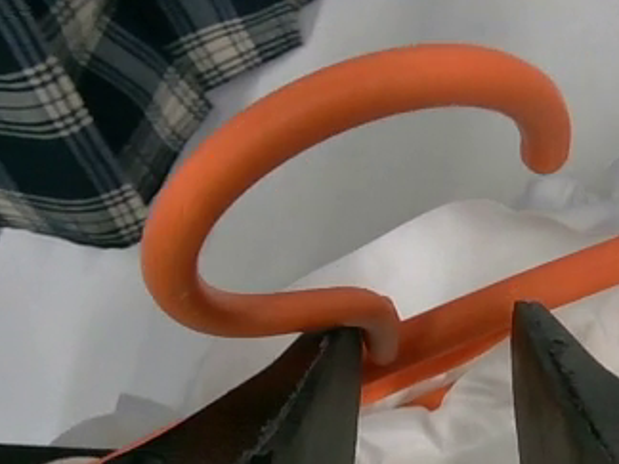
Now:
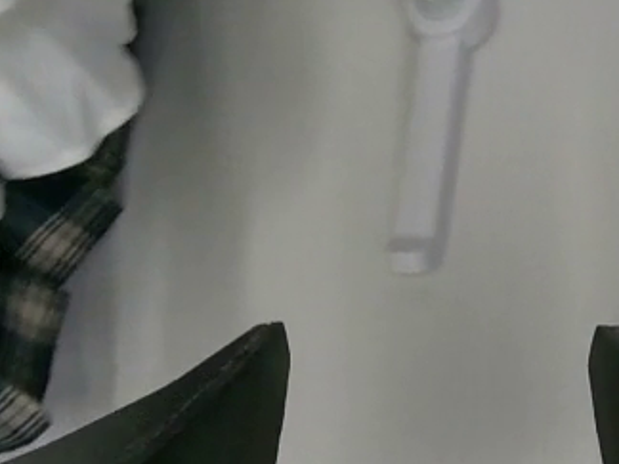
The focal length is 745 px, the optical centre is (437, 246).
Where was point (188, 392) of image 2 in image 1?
on the gripper
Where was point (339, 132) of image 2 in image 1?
[589, 11]
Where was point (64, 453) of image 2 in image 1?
on the gripper
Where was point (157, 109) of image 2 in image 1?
out of view
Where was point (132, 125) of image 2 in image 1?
out of view
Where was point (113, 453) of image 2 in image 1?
on the gripper
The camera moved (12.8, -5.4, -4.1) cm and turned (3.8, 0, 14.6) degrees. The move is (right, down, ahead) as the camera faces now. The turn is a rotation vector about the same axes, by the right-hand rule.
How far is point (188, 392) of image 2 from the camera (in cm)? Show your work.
Match in image 1: it moves with the camera, so can't triangulate
Depth by eye ≈ 10.4 cm
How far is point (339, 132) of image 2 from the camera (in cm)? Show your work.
Match in image 1: (589, 11)
Lens distortion: too large to triangulate
Depth by eye ≈ 52.1 cm
